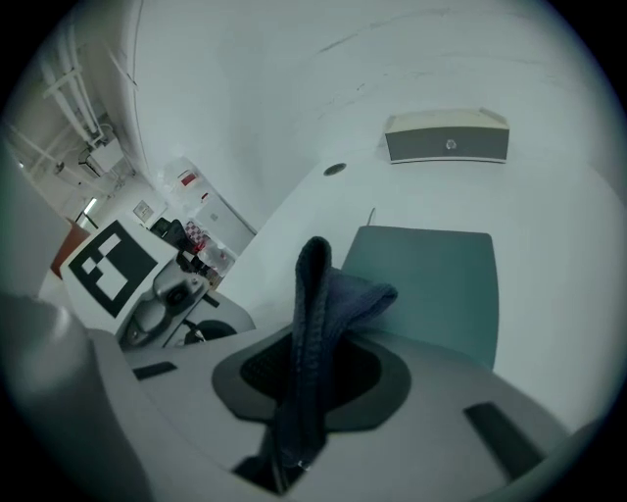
Tell me the depth offset from the notebook cover seen at (431, 278) to the spot at pixel (208, 191). Reply in plain English. The gap is 831 millimeters.
What is the depth value of the spot at pixel (213, 157)? Reply in plain English. 659 millimeters or so.
I want to know how far the spot at pixel (235, 175) is from the notebook cover seen at (431, 278). Reply in plain English. About 934 millimeters apart.
Am I right that the spot at pixel (410, 285) is closer to the camera than the spot at pixel (296, 170), or not? yes
Can you tell how far the spot at pixel (235, 175) is from the camera? Reply in plain English. That's 724 millimeters.
